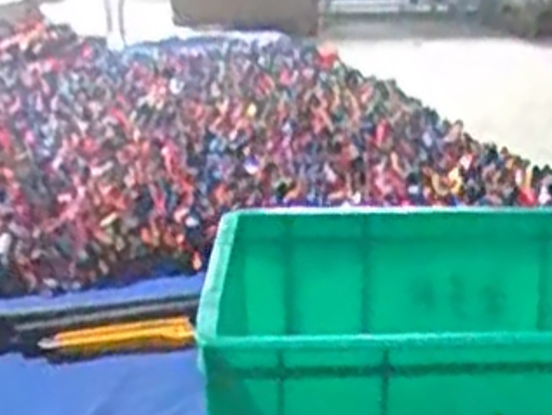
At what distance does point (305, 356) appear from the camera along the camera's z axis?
72.2cm

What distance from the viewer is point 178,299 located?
1166mm

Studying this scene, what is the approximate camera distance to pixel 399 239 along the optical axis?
101.0cm

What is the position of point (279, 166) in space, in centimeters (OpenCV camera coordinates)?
(0.6, -6.1, 171.0)

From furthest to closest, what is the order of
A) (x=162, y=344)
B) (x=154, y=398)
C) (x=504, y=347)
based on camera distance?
(x=162, y=344) → (x=154, y=398) → (x=504, y=347)

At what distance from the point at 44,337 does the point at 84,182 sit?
19.38 inches

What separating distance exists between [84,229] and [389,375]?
0.70m

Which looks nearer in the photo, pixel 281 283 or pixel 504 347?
pixel 504 347

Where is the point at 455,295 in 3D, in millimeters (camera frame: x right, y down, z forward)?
(169, 83, 1046)

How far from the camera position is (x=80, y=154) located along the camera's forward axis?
1.81m

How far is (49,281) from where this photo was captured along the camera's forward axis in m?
1.28

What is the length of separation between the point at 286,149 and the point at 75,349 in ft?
2.61

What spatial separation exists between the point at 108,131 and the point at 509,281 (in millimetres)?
1000

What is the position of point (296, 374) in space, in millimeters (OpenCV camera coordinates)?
(14, 108, 727)

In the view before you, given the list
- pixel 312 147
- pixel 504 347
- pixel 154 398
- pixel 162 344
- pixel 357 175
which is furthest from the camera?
pixel 312 147

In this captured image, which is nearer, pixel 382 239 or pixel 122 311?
pixel 382 239

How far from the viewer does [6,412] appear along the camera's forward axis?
3.244 ft

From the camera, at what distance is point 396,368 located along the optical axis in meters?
0.73

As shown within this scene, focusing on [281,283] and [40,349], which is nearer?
[281,283]

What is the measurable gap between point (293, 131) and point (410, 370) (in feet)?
4.02

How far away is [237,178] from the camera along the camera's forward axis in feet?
5.31

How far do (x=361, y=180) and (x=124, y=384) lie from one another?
26.39 inches

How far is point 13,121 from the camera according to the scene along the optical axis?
1964 millimetres
